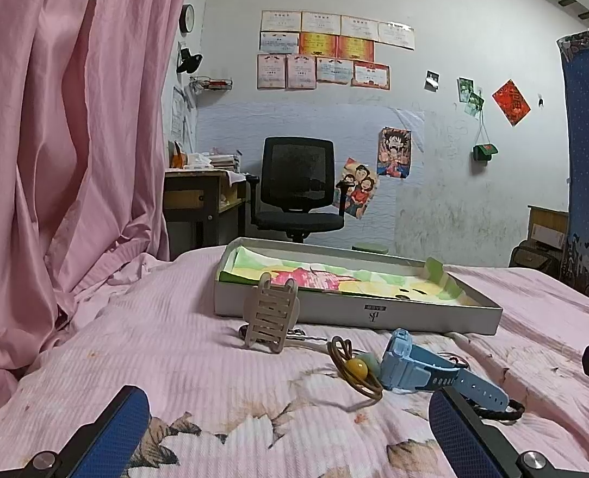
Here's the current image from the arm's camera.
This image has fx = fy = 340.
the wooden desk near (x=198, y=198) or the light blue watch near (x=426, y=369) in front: the light blue watch
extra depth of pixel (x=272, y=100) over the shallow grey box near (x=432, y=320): 189 centimeters
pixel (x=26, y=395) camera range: 16 centimeters
